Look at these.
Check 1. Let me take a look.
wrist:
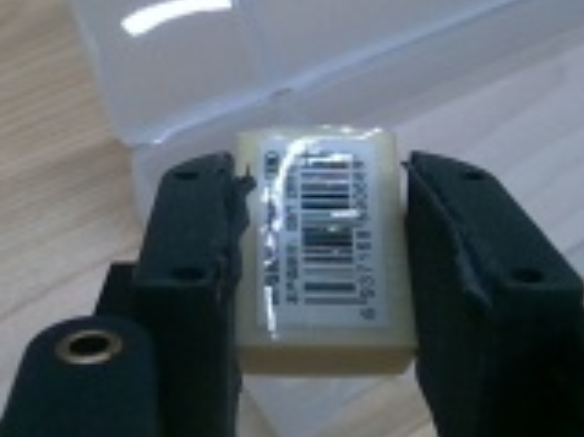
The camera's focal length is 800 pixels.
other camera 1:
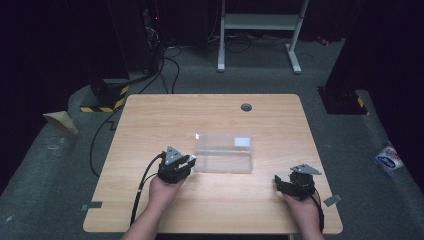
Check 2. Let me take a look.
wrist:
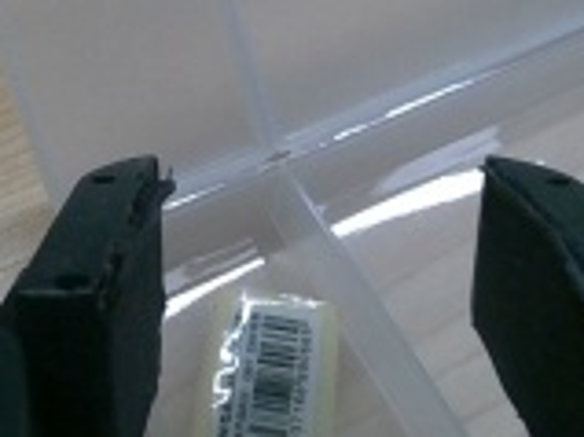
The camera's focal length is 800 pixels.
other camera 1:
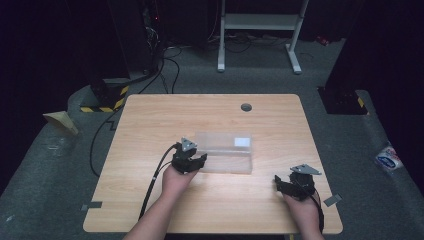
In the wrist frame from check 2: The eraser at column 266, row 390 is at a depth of 13.8cm.
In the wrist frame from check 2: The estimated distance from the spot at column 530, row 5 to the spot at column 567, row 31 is 1.2cm.
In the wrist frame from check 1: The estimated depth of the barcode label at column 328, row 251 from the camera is 10.2cm.
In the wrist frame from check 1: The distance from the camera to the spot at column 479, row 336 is 7.9cm.
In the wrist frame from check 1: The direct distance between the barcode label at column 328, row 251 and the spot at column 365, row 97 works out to 12.2cm.
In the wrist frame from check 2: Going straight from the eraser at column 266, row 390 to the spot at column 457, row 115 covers 7.7cm.
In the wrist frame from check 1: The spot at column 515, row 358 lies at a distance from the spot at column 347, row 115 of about 14.5cm.
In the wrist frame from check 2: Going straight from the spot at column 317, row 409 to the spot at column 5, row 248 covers 7.0cm.
